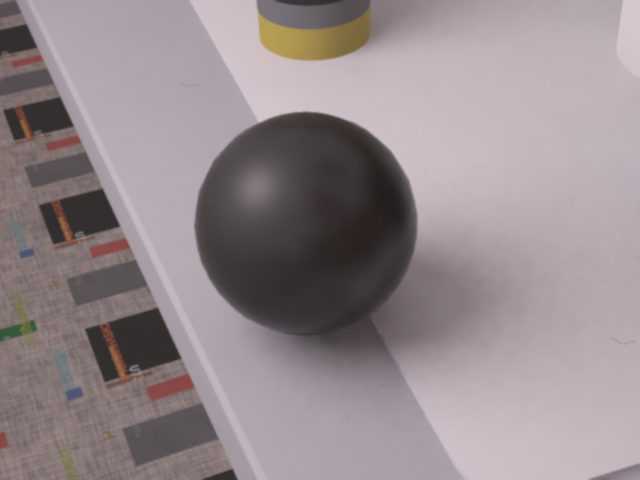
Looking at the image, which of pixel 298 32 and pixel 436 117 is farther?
pixel 298 32

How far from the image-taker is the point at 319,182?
305 mm

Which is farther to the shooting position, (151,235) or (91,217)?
(91,217)

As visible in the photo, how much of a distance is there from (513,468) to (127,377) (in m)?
0.95

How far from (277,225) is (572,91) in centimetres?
19.8

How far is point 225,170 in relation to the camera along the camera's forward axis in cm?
31.6

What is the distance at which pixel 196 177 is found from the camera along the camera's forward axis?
41.9 cm

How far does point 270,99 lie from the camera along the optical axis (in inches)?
18.06

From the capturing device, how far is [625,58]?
18.36 inches

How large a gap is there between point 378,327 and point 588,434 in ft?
0.24

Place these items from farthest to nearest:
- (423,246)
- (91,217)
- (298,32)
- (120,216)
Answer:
1. (91,217)
2. (298,32)
3. (120,216)
4. (423,246)

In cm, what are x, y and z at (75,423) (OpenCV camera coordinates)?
(-25.3, 19.0, 115.9)

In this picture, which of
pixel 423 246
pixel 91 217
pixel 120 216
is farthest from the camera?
pixel 91 217

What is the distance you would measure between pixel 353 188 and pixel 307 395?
6.5 cm

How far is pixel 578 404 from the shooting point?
1.047 ft

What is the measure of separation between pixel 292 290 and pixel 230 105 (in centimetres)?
16.9

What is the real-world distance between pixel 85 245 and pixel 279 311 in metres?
1.12

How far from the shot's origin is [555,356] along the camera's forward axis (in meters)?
0.34

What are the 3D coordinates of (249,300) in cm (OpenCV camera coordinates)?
(-2.0, 1.7, 31.6)

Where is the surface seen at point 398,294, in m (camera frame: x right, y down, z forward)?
(0.025, 0.018, 0.360)

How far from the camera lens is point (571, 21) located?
50.2 centimetres

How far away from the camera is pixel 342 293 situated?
31.1cm
